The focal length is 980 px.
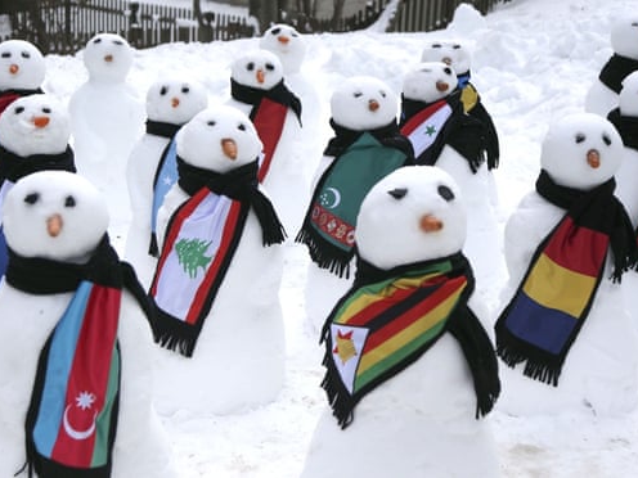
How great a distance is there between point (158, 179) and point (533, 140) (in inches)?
213

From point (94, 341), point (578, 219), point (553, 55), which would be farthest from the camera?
point (553, 55)

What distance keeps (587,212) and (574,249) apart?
219mm

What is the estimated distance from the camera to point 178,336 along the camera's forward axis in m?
5.17

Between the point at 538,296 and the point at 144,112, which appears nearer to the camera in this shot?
the point at 538,296

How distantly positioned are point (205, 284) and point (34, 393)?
146cm

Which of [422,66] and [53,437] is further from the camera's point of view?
[422,66]

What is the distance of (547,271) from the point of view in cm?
522

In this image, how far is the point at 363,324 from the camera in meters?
4.00

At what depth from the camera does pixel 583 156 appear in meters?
5.22

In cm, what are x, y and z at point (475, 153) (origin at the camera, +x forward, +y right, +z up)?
(701, 112, 61)

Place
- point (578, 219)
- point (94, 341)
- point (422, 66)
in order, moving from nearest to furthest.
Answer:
1. point (94, 341)
2. point (578, 219)
3. point (422, 66)

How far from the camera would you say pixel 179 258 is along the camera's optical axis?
5.21 meters

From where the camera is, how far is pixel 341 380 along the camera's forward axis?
4036 millimetres

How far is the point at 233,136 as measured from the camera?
5215 millimetres

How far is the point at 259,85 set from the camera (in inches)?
299

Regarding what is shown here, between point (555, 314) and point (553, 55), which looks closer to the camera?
point (555, 314)

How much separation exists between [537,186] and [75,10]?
16.5 metres

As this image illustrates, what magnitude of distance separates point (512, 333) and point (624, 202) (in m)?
1.69

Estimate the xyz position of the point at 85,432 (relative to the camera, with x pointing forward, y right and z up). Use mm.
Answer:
(3818, -919, -762)

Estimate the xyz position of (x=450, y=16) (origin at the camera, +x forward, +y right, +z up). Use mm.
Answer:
(15916, 2138, 3622)

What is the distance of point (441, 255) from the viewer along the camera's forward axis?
3974mm

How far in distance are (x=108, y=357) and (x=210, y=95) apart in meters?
7.80
